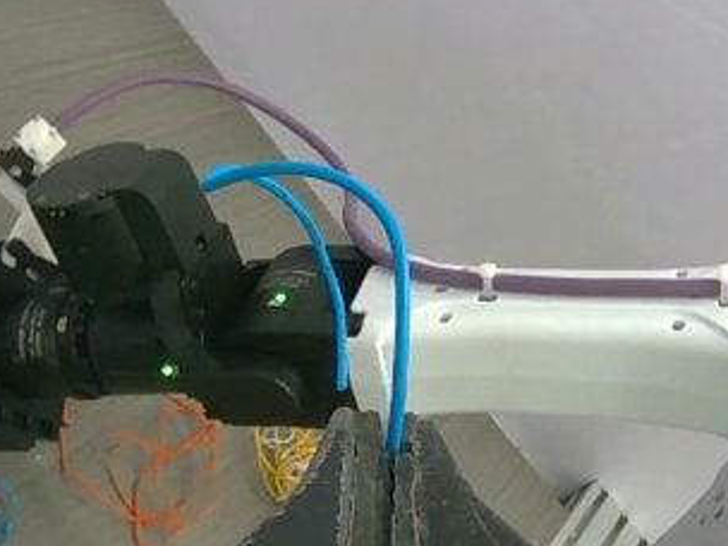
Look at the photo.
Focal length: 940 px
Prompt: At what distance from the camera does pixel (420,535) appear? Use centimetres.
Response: The camera is 9.0 cm from pixel (420,535).

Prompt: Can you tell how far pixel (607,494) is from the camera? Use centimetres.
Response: Pixel (607,494) sits about 88.0 cm away.

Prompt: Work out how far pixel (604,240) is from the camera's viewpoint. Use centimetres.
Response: I'd say 78.7 cm.

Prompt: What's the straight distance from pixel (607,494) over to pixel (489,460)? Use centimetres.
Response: Around 14.8 cm, point to point.

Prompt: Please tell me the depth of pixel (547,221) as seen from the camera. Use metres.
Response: The depth is 0.812 m.

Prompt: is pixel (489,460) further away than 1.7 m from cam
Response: no

